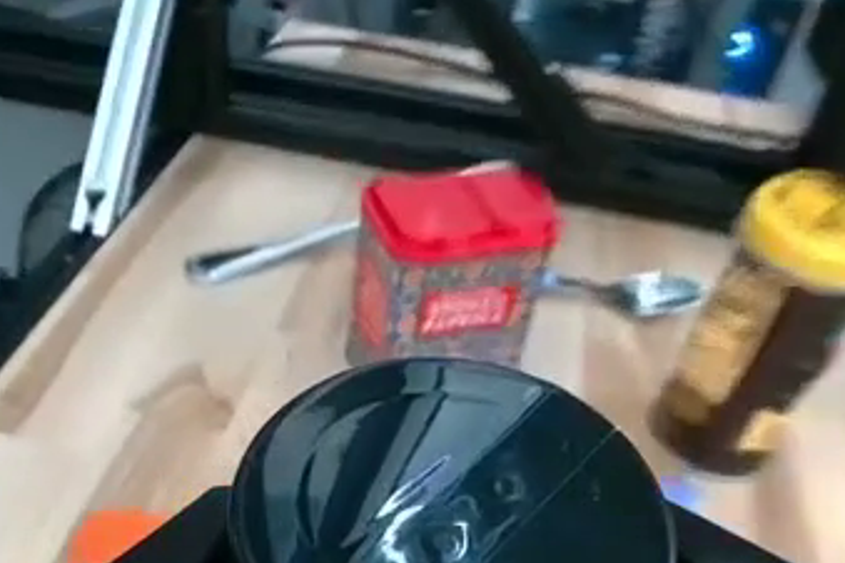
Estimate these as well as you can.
how big is the lid at (x=447, y=217) lengthwise -> Around 2.6 in
Could you work out the distance between the black-lidded spice jar at (x=452, y=524) and the lid at (x=447, y=217)? -> Around 8.4 in
